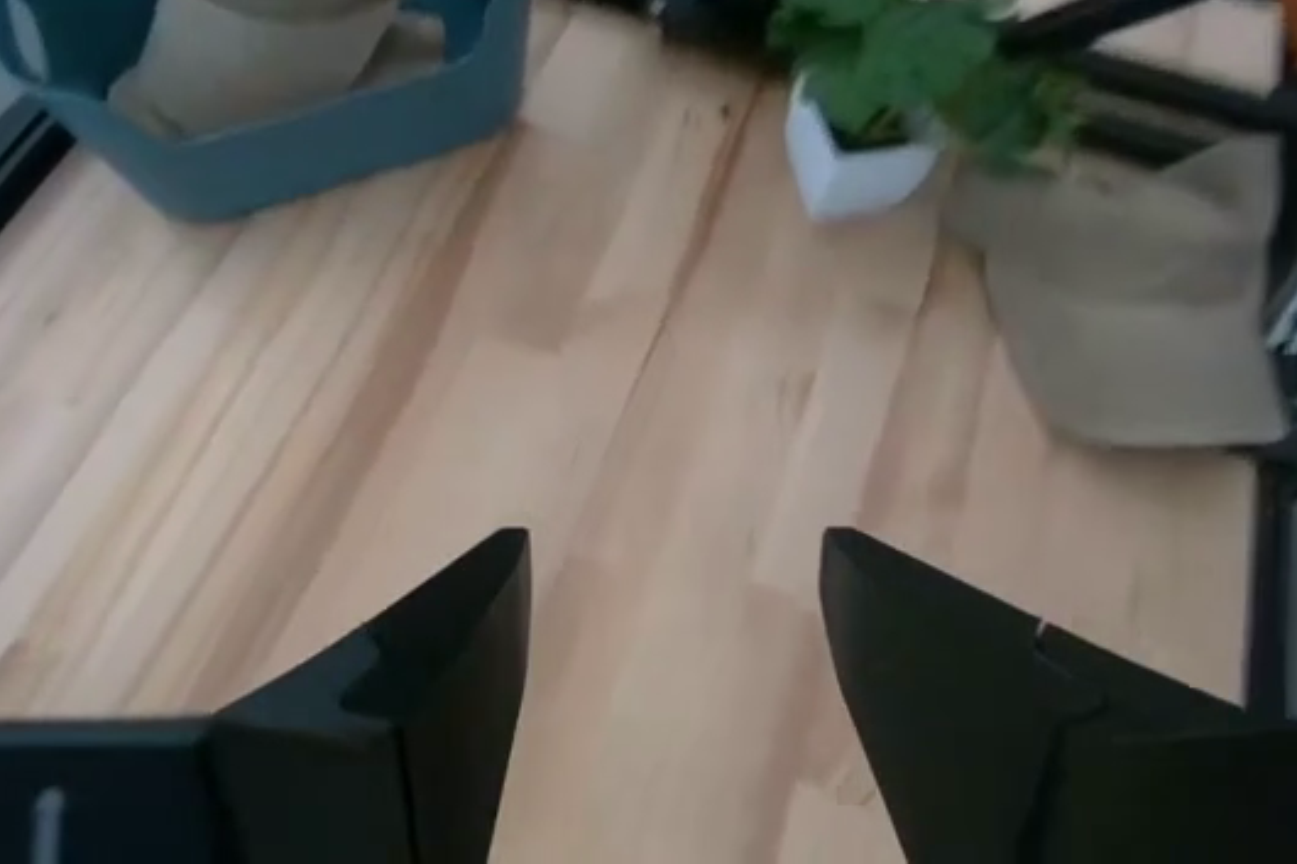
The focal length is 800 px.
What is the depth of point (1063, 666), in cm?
6.7
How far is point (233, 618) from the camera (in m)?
0.386
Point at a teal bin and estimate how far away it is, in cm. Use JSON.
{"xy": [236, 170], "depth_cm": 43.9}
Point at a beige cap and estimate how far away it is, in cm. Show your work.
Pixel: (1122, 265)
Edge pixels: (1111, 189), (1121, 444)
Size in the image = √((1121 - 1111)² + (444 - 189)²) = 255 px
Physical size ≈ 13.9 cm
Distance = focal length × physical size / size in the image = 800 × 13.9 / 255 = 43.6 cm
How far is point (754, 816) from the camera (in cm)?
35.8
